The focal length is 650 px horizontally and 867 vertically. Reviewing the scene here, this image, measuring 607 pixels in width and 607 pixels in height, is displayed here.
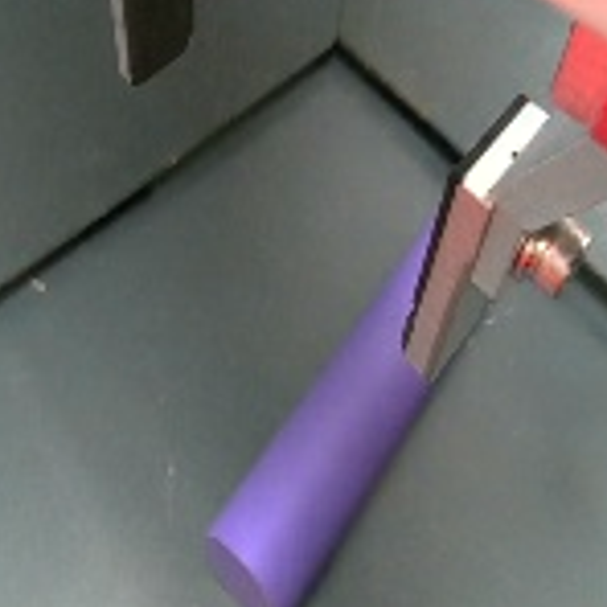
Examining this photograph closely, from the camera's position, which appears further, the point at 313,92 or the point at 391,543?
the point at 313,92

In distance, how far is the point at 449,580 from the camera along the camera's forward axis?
0.223 meters

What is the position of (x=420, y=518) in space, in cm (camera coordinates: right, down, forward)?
(4.1, 5.7, 23.2)

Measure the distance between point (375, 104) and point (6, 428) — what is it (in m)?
0.209

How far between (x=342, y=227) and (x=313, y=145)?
0.041 m

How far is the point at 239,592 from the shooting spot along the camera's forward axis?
201 millimetres

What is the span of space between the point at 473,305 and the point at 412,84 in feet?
0.720

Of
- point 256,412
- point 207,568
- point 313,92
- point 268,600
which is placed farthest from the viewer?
point 313,92

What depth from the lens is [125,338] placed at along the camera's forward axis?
25.2 cm

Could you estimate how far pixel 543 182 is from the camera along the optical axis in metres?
0.094

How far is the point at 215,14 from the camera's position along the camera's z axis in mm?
293

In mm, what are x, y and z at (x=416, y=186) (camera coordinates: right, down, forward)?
(52, -41, 307)

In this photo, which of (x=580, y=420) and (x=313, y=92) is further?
(x=313, y=92)

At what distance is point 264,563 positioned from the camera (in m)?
0.186

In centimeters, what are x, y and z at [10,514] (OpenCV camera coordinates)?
(-10.2, 5.5, 21.4)

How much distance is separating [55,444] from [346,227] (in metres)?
0.142

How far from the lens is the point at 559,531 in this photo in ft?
0.775

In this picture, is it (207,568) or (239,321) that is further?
(239,321)

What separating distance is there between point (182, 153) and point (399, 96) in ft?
0.361

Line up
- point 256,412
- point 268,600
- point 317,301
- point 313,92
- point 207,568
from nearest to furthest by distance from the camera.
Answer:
point 268,600 < point 207,568 < point 256,412 < point 317,301 < point 313,92

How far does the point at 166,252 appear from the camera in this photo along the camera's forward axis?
27.4cm

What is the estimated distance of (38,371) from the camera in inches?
9.46

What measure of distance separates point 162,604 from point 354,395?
82 millimetres
